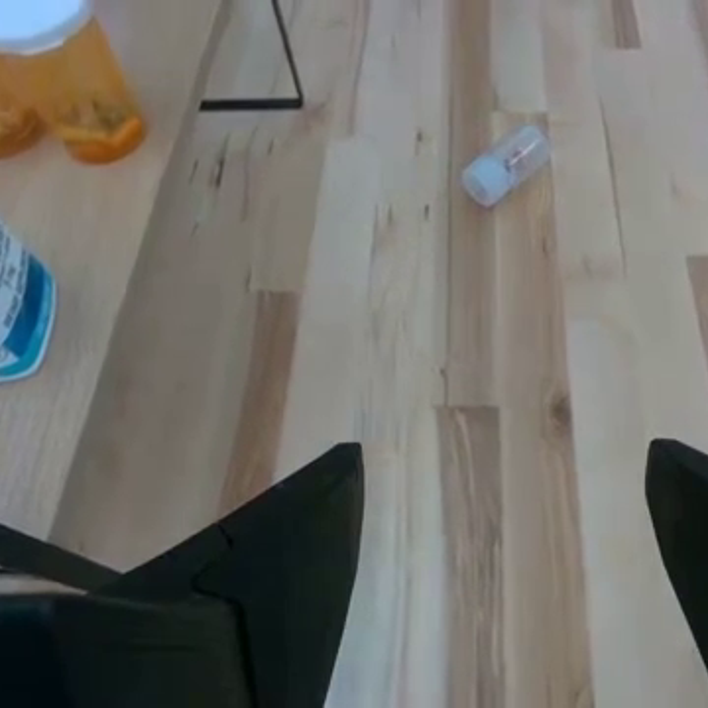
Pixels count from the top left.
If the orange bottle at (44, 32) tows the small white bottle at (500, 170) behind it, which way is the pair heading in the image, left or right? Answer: left
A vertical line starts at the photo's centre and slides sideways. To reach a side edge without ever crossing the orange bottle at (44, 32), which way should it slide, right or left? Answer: right
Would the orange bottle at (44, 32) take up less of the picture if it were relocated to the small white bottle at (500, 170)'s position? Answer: yes
